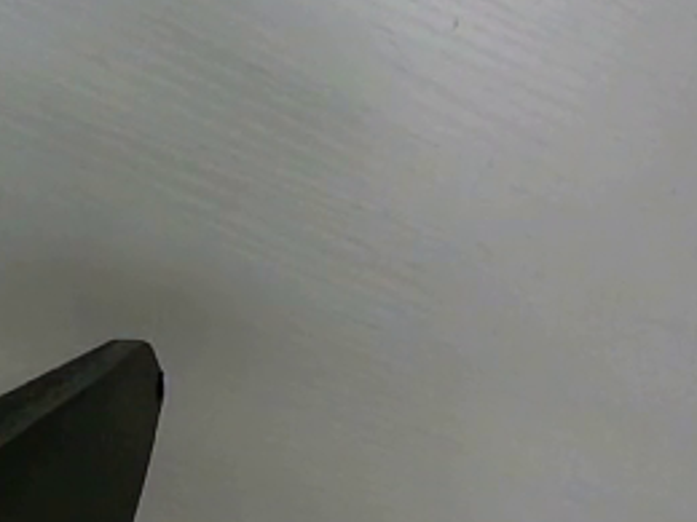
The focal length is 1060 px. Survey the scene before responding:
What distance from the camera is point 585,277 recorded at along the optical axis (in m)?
0.318

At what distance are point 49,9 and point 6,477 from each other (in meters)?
0.194

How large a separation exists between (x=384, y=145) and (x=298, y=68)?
0.032m

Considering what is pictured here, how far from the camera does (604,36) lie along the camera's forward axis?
29.8 centimetres

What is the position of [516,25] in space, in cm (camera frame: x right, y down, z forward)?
(4.8, -6.7, 29.4)

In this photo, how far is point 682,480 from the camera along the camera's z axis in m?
0.343

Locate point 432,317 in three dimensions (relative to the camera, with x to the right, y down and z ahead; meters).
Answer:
(0.026, 0.017, 0.315)

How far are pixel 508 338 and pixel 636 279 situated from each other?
44mm

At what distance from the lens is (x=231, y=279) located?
1.000ft

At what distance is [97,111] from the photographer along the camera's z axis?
0.287 meters

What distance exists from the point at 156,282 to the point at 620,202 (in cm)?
13.8

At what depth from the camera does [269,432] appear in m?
0.319

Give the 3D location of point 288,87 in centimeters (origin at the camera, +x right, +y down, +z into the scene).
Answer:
(-1.6, -4.8, 29.1)

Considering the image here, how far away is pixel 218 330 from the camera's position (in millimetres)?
308

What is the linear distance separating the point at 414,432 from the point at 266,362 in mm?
51

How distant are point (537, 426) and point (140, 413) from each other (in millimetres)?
202

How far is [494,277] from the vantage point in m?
0.314

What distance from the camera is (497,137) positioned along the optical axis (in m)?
0.302
